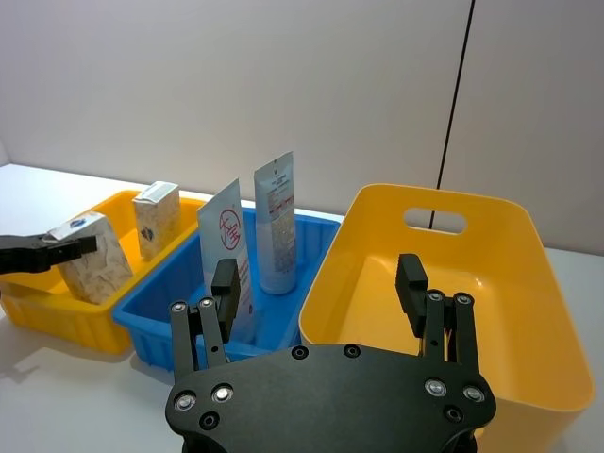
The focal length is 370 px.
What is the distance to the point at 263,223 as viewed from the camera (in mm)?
403

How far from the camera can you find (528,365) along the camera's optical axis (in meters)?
0.29

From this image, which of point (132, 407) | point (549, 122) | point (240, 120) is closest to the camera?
point (132, 407)

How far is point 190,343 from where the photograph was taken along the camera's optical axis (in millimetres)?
142

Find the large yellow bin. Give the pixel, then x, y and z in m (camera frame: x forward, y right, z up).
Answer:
(511, 283), at (0.374, 0.211, -0.060)

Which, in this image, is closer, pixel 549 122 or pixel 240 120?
pixel 549 122

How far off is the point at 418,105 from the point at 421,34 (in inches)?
3.35

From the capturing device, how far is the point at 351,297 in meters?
0.44

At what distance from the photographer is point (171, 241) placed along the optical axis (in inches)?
20.82

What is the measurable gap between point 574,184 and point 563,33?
0.19 m

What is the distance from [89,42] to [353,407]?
2.372ft

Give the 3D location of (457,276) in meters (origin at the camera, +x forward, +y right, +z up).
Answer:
(0.440, 0.183, -0.061)

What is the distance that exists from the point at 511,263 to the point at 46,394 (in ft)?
1.56

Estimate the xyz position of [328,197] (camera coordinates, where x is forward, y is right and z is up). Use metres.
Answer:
(0.625, 0.042, 0.046)

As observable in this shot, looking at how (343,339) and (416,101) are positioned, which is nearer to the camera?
(343,339)

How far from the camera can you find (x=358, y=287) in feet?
1.50

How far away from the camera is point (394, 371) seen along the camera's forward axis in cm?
11.4

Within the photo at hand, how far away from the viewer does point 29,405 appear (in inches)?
13.43
